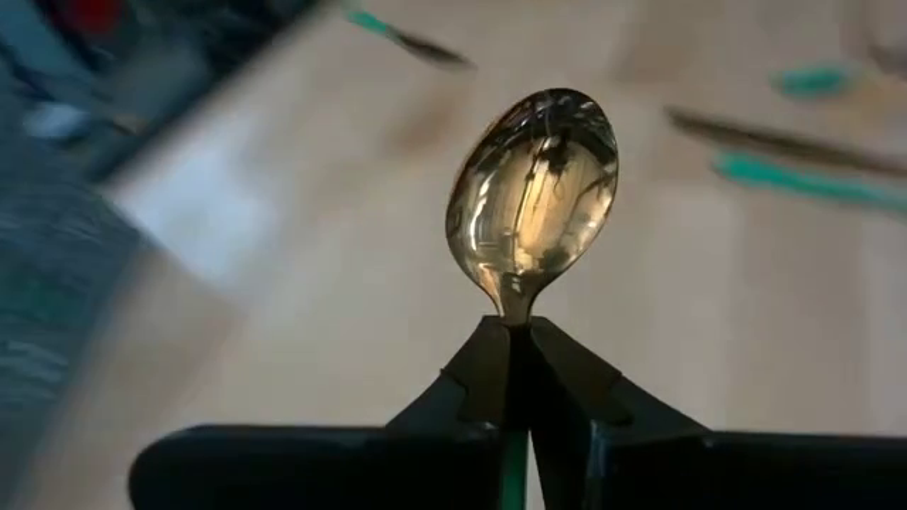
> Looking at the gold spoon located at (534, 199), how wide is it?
About 3.5 cm, judging by the image.
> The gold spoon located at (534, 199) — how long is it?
It's 5.0 cm long.
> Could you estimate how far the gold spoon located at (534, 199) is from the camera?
The depth is 10.6 cm.
